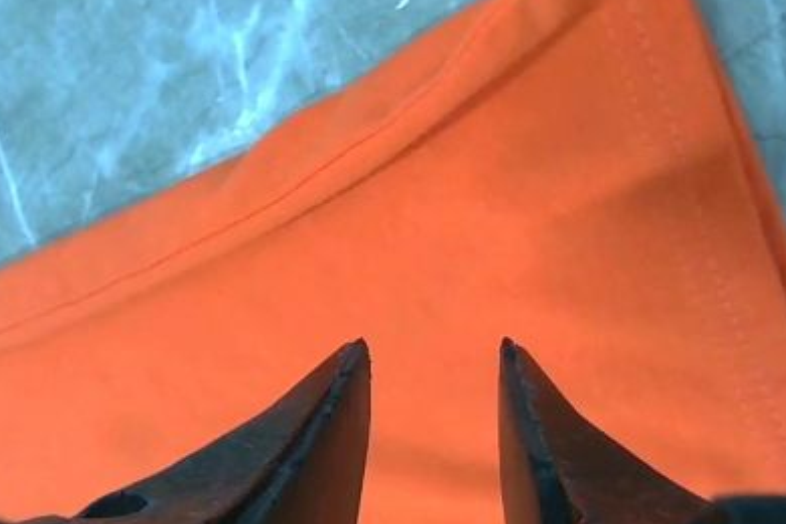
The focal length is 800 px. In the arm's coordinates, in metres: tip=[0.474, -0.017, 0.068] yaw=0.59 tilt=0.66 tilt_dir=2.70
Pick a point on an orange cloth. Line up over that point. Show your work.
Orange cloth: pixel (545, 178)
Spot straight below the gripper: (519, 277)
Offset right in the image ≈ 0.006 m
Offset up in the image ≈ 0.026 m
Image right, in the arm's axes = (cos(yaw), sin(yaw)) = (cos(0.59), sin(0.59)) = (0.831, 0.556)
Image up, in the arm's axes = (-sin(yaw), cos(yaw)) = (-0.556, 0.831)
Move = offset right * image right + offset up * image up = 0.006 * (0.831, 0.556) + 0.026 * (-0.556, 0.831) = (-0.009, 0.025) m
New position = tip + move = (0.474, -0.017) + (-0.009, 0.025) = (0.465, 0.008) m
Distance to move = sqrt((-0.009)^2 + 0.025^2) = 0.027 m
Lined up to begin with (within 0.02 m)? 0.027 >= 0.02, so no
